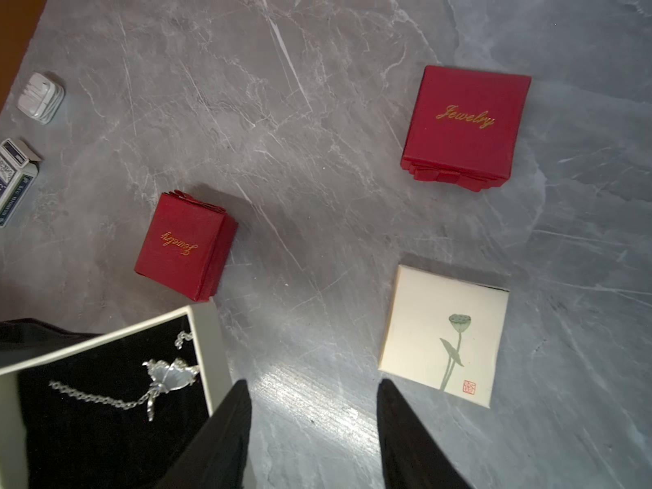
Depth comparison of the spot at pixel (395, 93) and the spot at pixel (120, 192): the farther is the spot at pixel (120, 192).
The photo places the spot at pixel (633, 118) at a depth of 25 cm.
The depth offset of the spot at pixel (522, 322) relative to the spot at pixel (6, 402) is 14 cm.
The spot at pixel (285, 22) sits 32 cm from the camera.
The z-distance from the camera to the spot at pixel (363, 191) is 28 cm.
